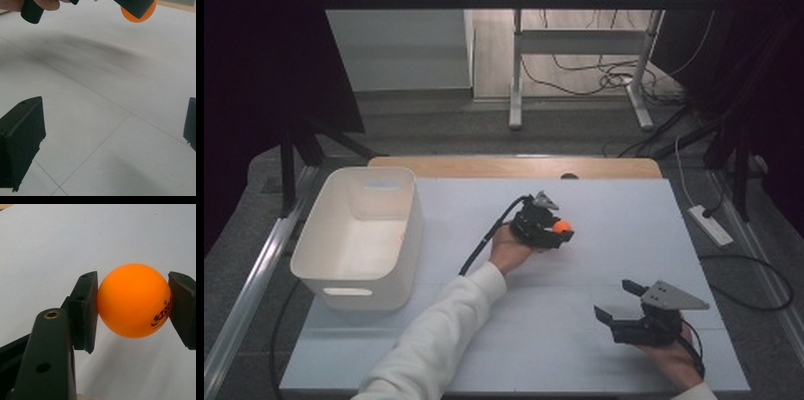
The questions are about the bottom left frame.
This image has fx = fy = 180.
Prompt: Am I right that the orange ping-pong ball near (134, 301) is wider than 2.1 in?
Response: No.

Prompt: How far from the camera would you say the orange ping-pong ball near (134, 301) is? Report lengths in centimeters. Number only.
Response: 8.1

